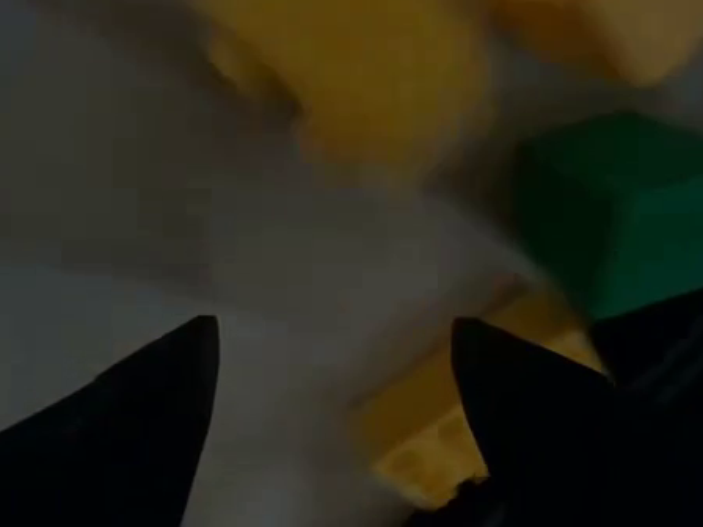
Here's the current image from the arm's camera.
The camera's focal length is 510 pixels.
The yellow block @ (x=620, y=18) closer than 6 in to the fingertips? Answer: yep
